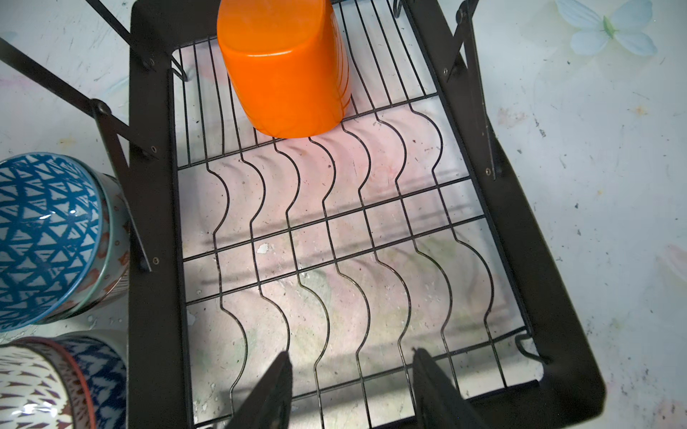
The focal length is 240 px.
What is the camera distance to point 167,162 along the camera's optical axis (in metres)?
0.23

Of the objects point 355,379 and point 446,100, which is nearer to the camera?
point 355,379

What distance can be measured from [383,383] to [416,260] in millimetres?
101

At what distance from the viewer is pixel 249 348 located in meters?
0.22

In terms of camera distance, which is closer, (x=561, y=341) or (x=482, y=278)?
(x=561, y=341)

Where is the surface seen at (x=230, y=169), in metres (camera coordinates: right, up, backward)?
(-0.125, 0.053, -0.253)

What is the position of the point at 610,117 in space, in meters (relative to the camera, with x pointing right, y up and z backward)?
(0.272, 0.106, -0.252)

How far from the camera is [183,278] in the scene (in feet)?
0.70

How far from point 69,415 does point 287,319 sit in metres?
0.13

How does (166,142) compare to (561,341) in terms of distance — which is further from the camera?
(166,142)

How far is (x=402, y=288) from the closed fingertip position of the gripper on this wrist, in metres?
0.13

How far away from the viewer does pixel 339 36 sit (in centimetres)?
21.1

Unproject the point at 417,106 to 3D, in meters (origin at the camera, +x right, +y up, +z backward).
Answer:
(0.073, 0.118, -0.258)

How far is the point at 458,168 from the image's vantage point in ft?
0.79

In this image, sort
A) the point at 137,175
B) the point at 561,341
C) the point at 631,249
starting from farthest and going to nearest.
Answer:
1. the point at 631,249
2. the point at 137,175
3. the point at 561,341

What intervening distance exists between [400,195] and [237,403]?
9.00 inches

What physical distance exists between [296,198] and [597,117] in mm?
322

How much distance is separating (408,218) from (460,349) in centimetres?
11.3

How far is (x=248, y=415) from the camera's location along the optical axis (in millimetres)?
64

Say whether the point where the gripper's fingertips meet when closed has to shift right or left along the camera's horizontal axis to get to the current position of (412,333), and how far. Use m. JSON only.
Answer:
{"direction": "right", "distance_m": 0.056}

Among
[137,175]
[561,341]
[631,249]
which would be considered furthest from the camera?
[631,249]

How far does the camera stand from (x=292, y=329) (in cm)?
21.8

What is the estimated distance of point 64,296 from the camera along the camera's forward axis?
0.521 feet

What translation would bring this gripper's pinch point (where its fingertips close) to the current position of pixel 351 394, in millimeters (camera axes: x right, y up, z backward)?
(3, -84, -110)

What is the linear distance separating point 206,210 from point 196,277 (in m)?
0.06

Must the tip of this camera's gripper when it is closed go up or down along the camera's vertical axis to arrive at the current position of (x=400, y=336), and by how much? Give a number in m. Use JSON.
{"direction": "down", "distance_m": 0.041}

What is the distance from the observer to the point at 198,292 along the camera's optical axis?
233mm
